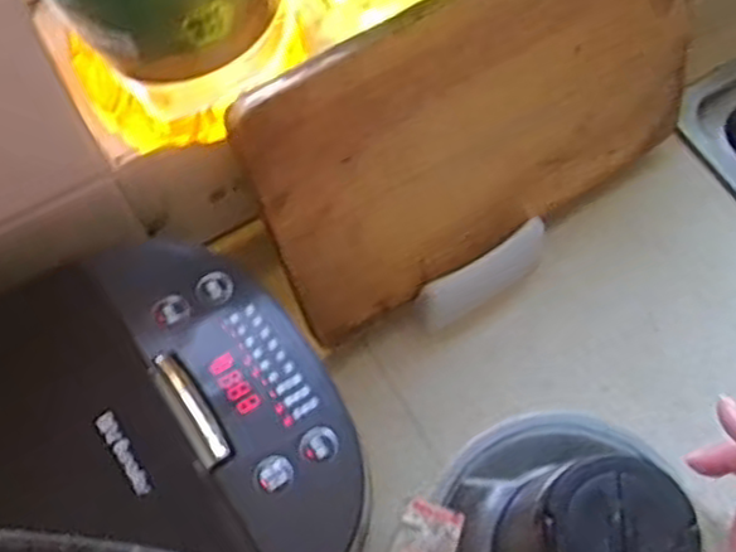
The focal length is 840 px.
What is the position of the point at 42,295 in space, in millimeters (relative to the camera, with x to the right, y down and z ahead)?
(-224, 13, 592)

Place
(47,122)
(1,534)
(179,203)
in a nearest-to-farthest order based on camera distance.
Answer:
(1,534) → (47,122) → (179,203)

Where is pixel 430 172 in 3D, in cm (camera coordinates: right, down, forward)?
(4.6, -7.7, 62.3)

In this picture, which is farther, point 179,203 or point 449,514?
point 179,203

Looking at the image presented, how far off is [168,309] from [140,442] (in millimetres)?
146

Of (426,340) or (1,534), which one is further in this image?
(426,340)

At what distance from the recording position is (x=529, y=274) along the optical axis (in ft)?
2.403

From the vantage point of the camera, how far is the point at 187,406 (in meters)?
0.478

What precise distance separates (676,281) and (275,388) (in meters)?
0.420

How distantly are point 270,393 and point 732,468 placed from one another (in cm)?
25.2

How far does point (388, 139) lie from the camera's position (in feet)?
1.906

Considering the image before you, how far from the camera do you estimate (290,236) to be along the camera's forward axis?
1.941 ft

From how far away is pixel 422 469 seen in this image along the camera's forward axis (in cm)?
68.6

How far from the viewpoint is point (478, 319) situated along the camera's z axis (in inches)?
28.43

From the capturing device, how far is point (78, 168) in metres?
0.523

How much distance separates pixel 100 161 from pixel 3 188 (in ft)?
0.206

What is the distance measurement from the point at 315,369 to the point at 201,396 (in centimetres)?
6.6

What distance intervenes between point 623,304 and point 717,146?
0.198m

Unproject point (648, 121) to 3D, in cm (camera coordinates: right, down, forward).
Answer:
(25.0, -13.8, 74.0)

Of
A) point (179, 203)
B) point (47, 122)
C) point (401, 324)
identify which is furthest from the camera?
point (401, 324)

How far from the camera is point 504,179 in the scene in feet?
2.232

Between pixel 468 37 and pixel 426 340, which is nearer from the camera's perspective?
pixel 468 37

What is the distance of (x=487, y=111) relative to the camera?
24.65 inches
